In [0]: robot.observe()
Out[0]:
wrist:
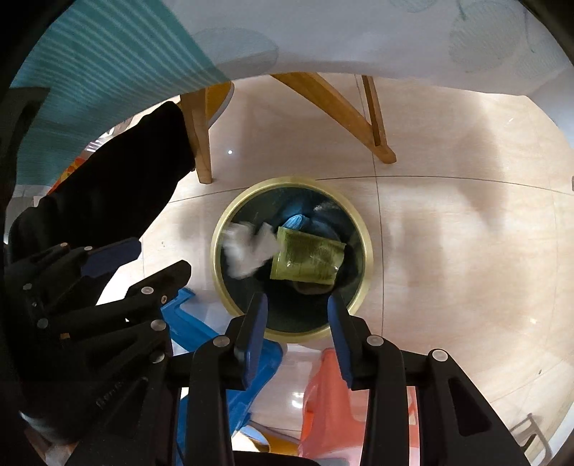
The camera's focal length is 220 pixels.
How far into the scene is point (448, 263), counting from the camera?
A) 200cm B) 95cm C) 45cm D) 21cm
C
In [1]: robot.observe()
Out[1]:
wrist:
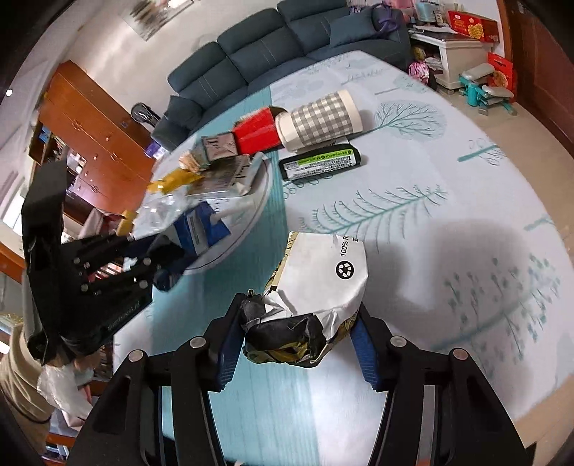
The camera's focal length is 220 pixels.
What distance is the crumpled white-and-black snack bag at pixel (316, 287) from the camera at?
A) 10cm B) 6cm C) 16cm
A
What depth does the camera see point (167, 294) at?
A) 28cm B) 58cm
A
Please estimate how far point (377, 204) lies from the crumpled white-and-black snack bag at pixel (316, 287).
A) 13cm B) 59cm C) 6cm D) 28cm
A
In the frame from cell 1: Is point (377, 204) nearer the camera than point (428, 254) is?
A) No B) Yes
A
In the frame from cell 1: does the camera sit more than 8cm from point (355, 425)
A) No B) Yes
B
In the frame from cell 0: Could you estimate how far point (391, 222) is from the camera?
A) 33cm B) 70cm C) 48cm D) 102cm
C
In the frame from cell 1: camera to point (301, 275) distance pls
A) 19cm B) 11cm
B
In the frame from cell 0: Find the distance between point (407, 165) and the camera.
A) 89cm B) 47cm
B
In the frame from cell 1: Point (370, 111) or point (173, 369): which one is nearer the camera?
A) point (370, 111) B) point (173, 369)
B
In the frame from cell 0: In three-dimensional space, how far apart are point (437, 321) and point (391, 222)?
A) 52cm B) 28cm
B
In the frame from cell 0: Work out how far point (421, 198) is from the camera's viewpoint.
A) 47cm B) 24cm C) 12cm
A
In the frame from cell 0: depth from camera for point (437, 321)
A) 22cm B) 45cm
B
